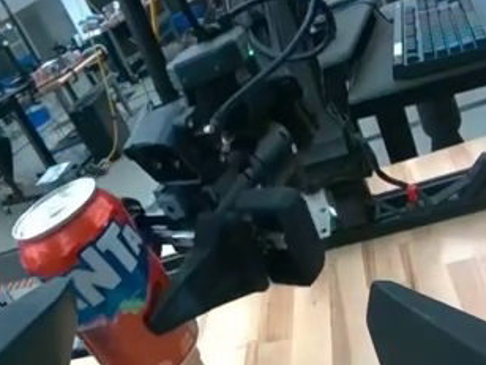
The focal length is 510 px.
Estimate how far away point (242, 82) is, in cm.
36.6
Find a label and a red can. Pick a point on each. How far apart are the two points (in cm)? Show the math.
Label: at (106, 277), depth ~ 27.3 cm
Red can: at (79, 239), depth ~ 26.5 cm
Offset in the image plane ~ 2.4 cm
Depth offset = 27.3 - 26.5 = 0.8 cm
Straight-line distance = sqrt(offset in the image plane**2 + depth offset**2) = sqrt(2.4**2 + 0.8**2) = 2.5 cm
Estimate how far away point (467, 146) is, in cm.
72.4
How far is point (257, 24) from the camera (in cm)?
46.3
